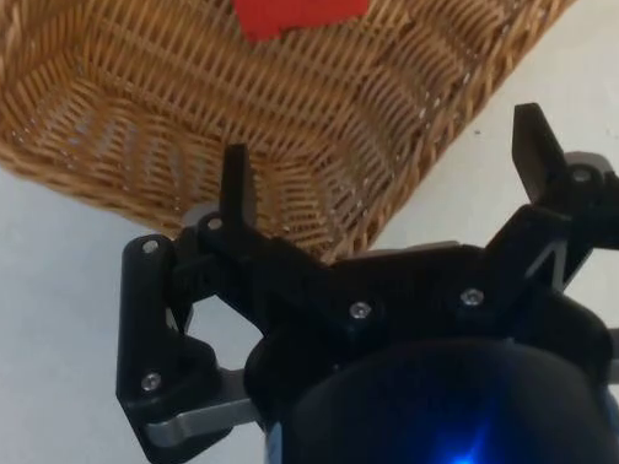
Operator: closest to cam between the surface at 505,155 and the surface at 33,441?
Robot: the surface at 505,155
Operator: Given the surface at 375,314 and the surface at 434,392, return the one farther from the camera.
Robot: the surface at 375,314
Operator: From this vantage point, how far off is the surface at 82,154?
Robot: about 34.1 cm
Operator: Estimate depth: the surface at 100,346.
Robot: about 49.3 cm
